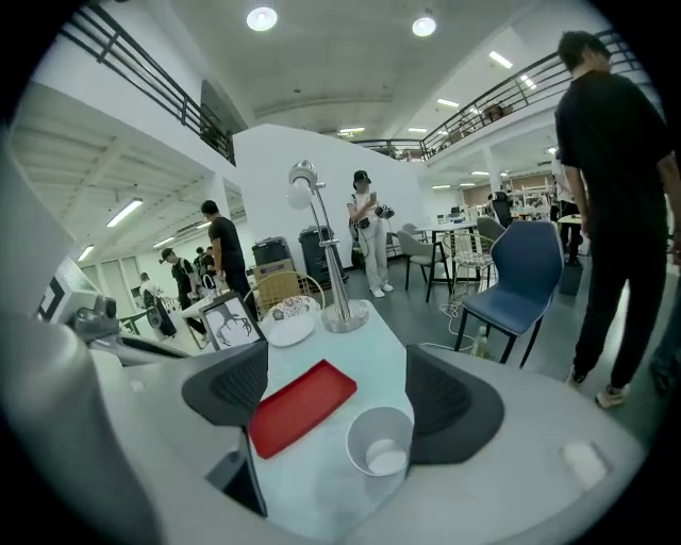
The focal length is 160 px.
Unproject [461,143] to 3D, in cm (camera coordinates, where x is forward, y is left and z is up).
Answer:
(276.1, -299.2, 306.8)

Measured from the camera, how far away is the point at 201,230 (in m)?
3.931

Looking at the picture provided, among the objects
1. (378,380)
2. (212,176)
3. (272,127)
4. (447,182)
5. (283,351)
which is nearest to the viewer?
(378,380)

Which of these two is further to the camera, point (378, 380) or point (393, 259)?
point (393, 259)

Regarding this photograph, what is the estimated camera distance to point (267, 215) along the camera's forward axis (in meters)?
2.948

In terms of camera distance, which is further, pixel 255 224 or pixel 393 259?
pixel 393 259

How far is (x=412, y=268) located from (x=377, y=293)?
1.062 metres

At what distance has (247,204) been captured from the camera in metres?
2.898

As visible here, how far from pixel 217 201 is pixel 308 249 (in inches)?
67.25

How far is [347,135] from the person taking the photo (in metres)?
4.231

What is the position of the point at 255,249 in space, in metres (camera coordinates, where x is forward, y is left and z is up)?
(2.517, 1.378, 0.322)

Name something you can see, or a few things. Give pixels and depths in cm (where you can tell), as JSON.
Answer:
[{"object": "empty red tray", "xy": [300, 408], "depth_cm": 22.9}, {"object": "white paper cup", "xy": [382, 440]}]

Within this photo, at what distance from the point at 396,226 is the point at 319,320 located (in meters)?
3.201

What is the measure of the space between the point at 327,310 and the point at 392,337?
0.778 ft

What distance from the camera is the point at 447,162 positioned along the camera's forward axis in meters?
3.439

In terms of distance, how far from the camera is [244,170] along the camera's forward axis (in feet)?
9.062

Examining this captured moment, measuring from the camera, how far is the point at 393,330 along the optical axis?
1.326m

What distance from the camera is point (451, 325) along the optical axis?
3.761 feet
